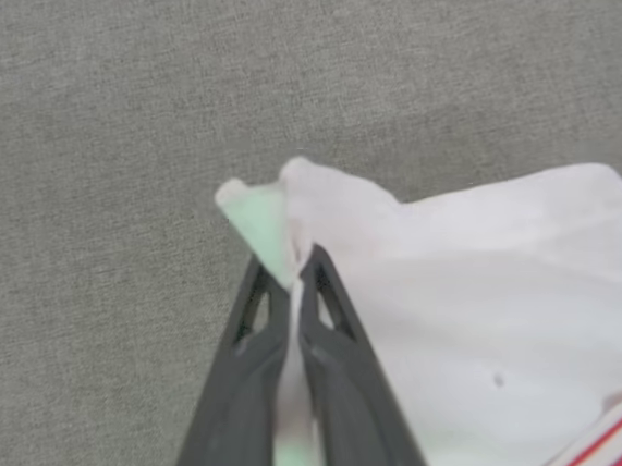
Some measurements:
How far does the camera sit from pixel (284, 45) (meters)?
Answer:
~0.228 meters
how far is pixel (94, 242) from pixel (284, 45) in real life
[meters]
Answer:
~0.117 meters
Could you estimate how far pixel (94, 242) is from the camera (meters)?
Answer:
~0.224 meters
